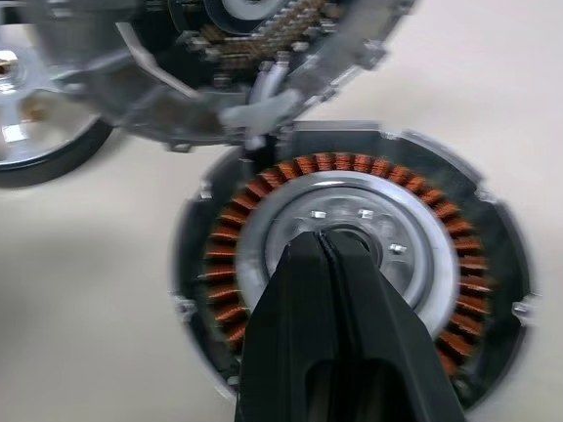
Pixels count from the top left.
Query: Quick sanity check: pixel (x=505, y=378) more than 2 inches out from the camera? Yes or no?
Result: Yes
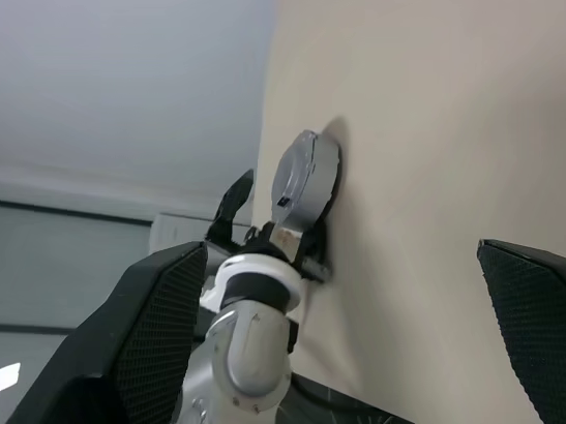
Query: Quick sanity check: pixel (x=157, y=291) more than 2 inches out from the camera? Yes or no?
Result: Yes
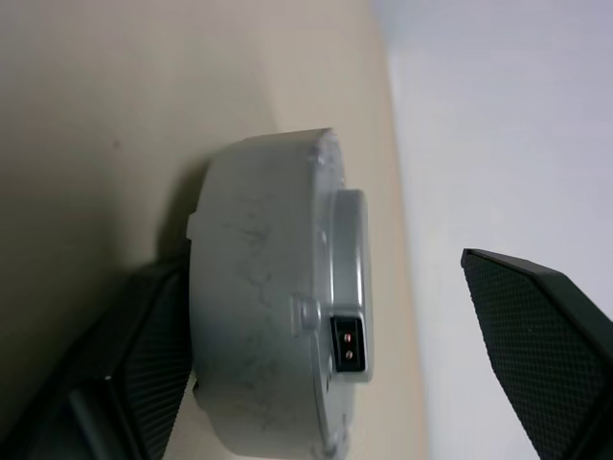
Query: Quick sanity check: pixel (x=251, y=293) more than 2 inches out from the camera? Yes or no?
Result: Yes
